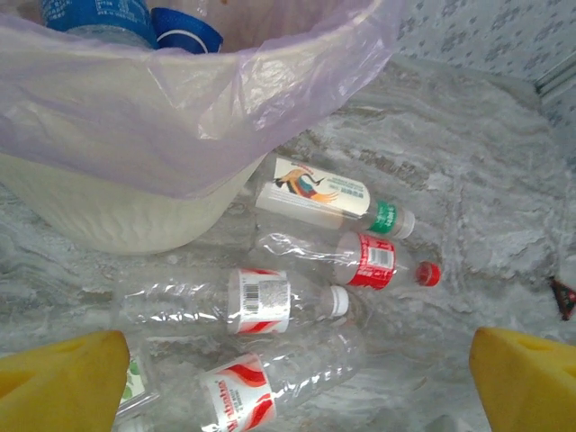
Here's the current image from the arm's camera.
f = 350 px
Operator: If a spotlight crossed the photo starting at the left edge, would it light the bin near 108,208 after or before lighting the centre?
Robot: Before
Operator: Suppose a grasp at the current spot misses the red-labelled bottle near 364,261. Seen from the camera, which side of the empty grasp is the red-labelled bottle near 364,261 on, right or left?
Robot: Right
